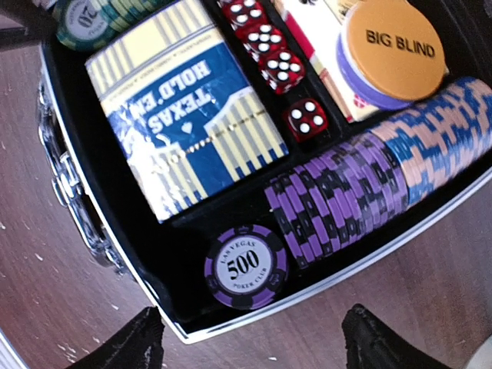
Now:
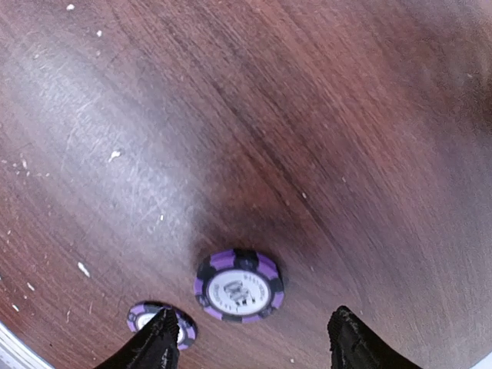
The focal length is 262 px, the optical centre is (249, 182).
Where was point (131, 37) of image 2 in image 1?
out of view
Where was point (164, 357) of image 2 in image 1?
on the gripper
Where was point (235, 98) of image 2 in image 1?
out of view
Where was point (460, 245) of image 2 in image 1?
out of view
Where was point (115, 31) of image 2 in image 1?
out of view
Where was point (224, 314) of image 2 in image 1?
out of view
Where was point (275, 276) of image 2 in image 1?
moved
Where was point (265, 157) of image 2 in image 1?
out of view
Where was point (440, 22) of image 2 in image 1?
[445, 359]
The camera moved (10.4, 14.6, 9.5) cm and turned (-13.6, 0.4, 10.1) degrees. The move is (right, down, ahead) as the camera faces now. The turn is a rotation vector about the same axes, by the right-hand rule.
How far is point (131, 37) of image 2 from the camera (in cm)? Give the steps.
Match in image 1: out of view, so can't triangulate
Depth by eye ≈ 7.8 cm
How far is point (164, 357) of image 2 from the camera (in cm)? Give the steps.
Match in image 1: it moves with the camera, so can't triangulate
Depth by eye ≈ 7.6 cm
